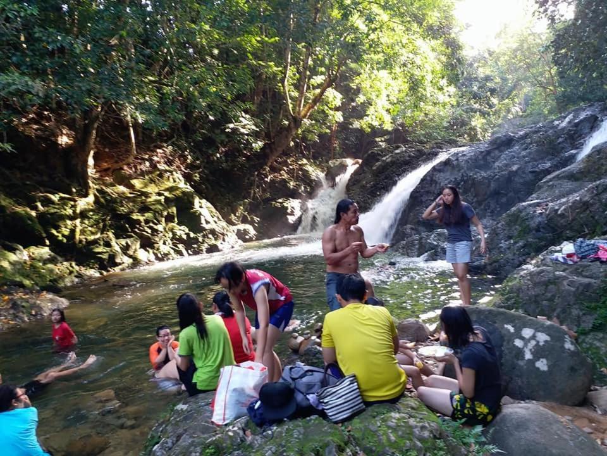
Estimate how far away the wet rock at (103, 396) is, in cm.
518.8
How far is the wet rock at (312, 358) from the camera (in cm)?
493.4
